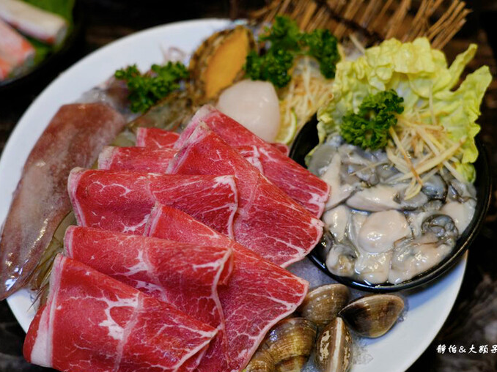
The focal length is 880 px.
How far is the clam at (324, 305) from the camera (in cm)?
56.6
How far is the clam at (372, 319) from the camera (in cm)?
56.7
